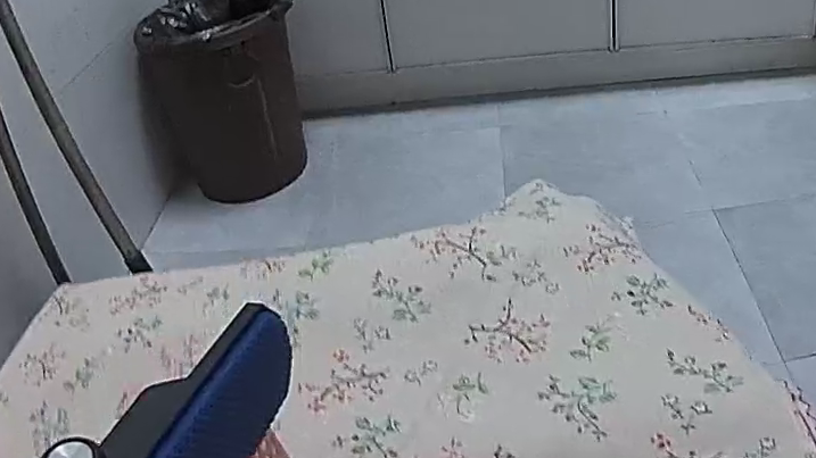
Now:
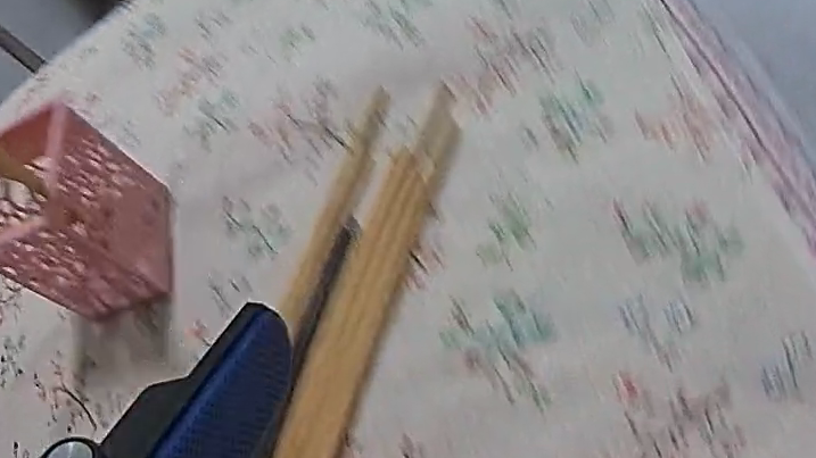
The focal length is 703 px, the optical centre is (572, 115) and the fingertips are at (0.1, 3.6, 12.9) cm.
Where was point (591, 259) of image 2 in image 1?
out of view
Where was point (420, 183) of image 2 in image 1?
out of view
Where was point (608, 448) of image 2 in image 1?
out of view
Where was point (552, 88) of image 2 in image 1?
out of view
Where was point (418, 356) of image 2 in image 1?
out of view
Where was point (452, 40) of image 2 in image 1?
[630, 442]
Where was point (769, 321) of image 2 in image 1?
out of view
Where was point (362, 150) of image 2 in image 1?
out of view
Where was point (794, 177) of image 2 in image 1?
out of view
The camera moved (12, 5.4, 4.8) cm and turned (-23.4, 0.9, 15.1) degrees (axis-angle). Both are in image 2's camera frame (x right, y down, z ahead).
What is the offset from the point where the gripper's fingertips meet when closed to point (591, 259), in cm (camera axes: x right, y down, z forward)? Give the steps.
Same point in image 1: out of view, so can't triangulate
Depth ≈ 28.6 cm
Right of the camera = (x − centre x) × depth / focal length = (591 − 572) × 28.6 / 703 = 0.8 cm
Down from the camera = (y − centre y) × depth / focal length = (259 − 115) × 28.6 / 703 = 5.9 cm
Offset = (right, down, depth) − fingertips = (0.8, 5.9, 28.6) − (0.1, 3.6, 12.9) = (0.7, 2.3, 15.7) cm
Between the fingers? no
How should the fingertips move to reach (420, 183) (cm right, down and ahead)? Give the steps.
Same point in image 1: out of view, so can't triangulate
Depth ≈ 32.9 cm
Right of the camera ≈ -7.3 cm
Down from the camera ≈ 3.3 cm
Offset = (right, down, depth) − fingertips = (-7.3, 3.3, 32.9) − (0.1, 3.6, 12.9) = (-7.4, -0.3, 20.0) cm
Between the fingers? no
